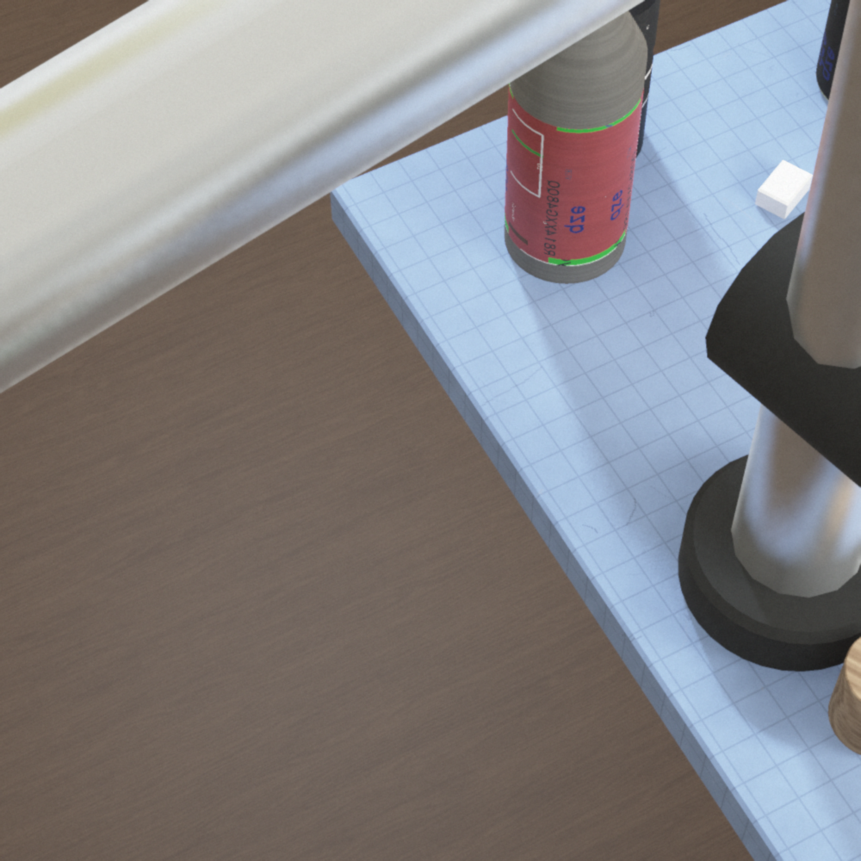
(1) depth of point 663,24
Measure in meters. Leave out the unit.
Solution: 2.37
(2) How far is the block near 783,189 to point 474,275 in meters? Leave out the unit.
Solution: 0.17
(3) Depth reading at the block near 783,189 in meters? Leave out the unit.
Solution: 1.01
